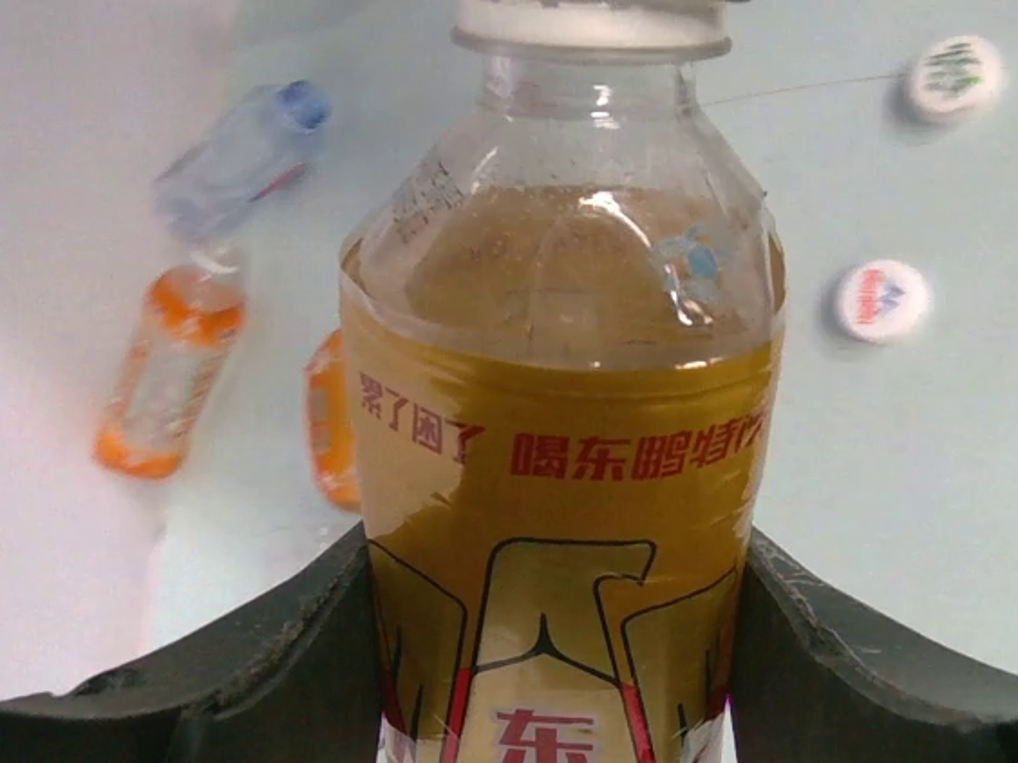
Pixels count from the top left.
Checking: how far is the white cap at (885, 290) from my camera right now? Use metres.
0.296 metres
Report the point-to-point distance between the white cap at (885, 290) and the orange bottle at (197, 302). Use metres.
0.478 metres
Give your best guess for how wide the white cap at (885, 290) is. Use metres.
0.034 metres
